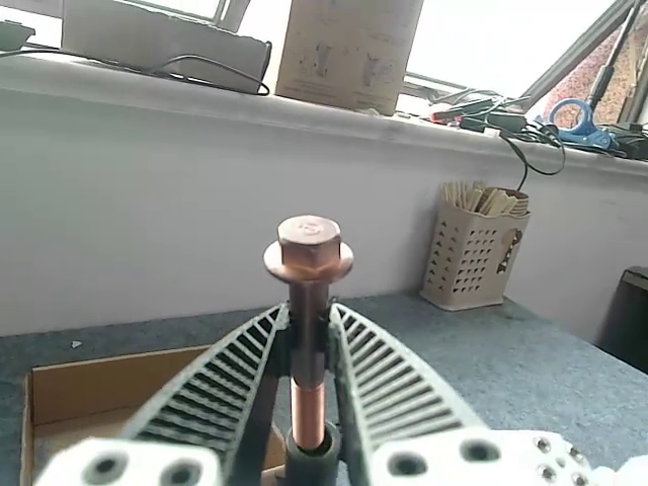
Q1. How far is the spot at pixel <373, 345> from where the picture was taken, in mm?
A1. Around 106 millimeters.

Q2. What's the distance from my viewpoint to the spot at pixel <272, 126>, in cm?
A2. Around 50.9 centimeters.

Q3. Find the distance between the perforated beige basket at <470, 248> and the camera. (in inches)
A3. Around 26.0 inches.

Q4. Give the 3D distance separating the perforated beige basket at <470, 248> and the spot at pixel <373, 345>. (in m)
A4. Around 0.588 meters.

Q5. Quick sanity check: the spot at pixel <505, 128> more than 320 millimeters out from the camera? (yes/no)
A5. Yes.

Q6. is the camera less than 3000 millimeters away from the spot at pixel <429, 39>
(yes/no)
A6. Yes.

